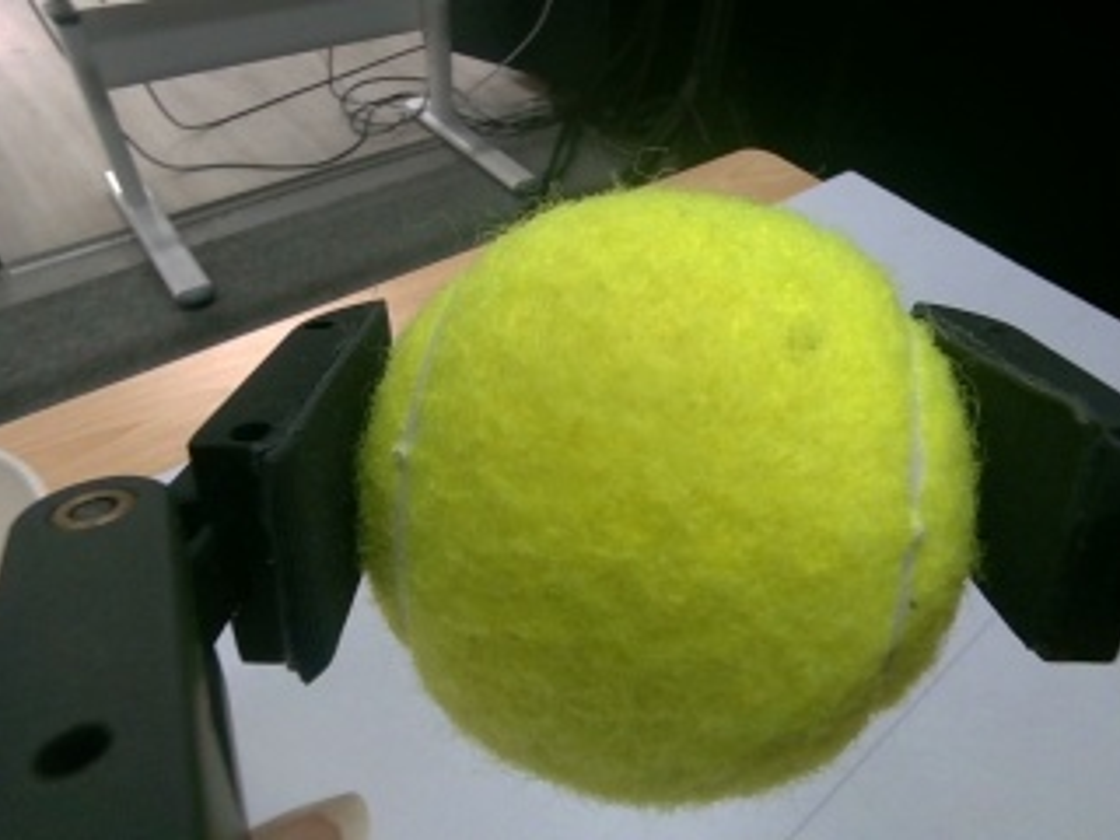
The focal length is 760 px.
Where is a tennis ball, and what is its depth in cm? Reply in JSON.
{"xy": [666, 460], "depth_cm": 7.2}
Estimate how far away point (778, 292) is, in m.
0.079
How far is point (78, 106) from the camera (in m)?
1.994
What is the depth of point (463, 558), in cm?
7.7
